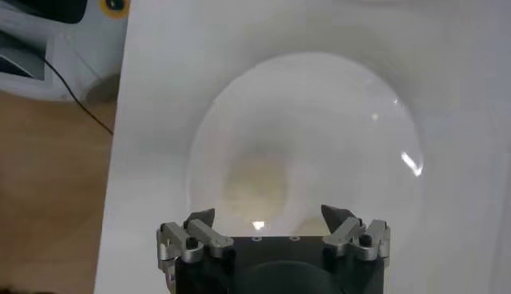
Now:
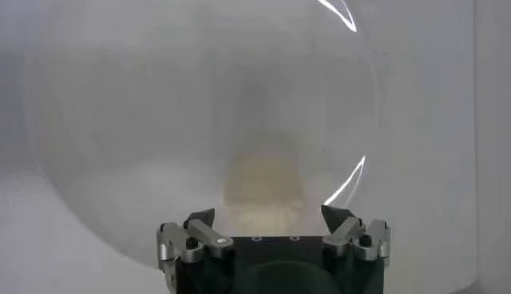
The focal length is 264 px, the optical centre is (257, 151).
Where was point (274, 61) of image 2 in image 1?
[349, 152]
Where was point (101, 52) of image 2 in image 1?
[238, 128]
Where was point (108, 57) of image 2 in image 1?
[240, 132]
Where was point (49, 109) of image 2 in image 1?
[198, 162]
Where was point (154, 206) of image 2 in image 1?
hidden
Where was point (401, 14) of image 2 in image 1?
[454, 130]
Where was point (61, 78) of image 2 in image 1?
[210, 142]
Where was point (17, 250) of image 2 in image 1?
[151, 248]
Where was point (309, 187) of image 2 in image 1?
hidden
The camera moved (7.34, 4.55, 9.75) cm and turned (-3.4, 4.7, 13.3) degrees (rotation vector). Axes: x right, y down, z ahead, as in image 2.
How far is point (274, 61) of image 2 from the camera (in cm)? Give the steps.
Same point in image 1: (349, 152)
Lens distortion: small
Corrected for the turn = (349, 152) rotated by (3.4, -4.7, -13.3) degrees = (322, 118)
Parallax in y = 118 − 61 = 57 px
Pixels from centre = 118 − 151 = -33 px
Depth = (focal length × move down − pixels from centre × move ahead) ÷ parallax = (264 × 4.55 − (-33) × 9.75) ÷ 57 = (1201.2 − (-321.75)) ÷ 57 = 1522.95 ÷ 57 = 26.7 cm
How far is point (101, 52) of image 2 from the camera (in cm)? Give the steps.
Same point in image 1: (238, 128)
Lens distortion: small
Corrected for the turn = (238, 128) rotated by (3.4, -4.7, -13.3) degrees = (209, 120)
Parallax in x = 209 − 101 = 108 px
Pixels from centre = 209 − 257 = -48 px
Depth = (focal length × move right − pixels from centre × move ahead) ÷ parallax = (264 × 7.34 − (-48) × 9.75) ÷ 108 = (1937.76 − (-468)) ÷ 108 = 2405.76 ÷ 108 = 22.3 cm
